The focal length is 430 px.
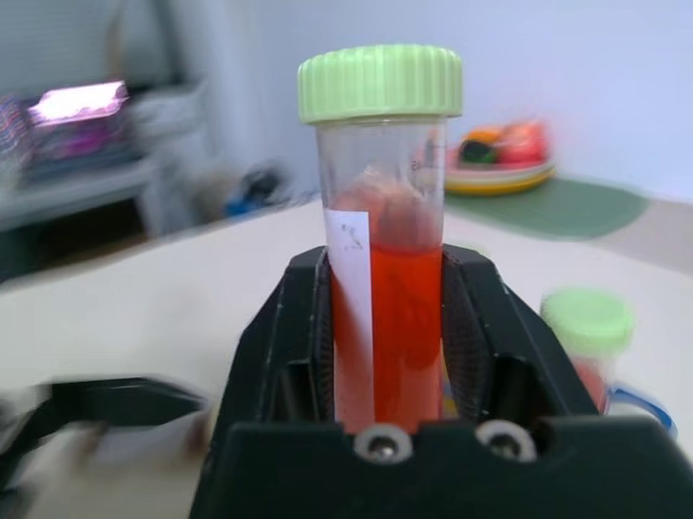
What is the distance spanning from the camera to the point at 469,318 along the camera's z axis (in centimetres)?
7.4

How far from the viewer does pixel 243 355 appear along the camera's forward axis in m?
0.070

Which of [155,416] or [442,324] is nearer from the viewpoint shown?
[442,324]

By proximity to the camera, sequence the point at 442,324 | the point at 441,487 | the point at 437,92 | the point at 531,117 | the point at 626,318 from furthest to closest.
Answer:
the point at 531,117
the point at 626,318
the point at 442,324
the point at 437,92
the point at 441,487

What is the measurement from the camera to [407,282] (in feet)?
0.277

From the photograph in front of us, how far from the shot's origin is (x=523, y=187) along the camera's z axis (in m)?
0.620

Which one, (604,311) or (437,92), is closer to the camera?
(437,92)

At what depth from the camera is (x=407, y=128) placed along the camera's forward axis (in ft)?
0.250

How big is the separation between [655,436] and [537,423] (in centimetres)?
1.4

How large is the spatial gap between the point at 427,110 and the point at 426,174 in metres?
0.012

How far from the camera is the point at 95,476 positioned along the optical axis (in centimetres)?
26.7

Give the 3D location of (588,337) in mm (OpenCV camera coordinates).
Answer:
(93, 30, 160)

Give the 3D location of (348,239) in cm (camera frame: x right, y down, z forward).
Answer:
(0.1, -0.4, 8.4)

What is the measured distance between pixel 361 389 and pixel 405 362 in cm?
1.2

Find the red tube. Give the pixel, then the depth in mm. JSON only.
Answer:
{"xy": [389, 292], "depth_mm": 85}

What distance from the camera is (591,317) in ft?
0.541

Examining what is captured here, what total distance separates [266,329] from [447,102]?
0.166 ft

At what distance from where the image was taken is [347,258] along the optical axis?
0.085 meters
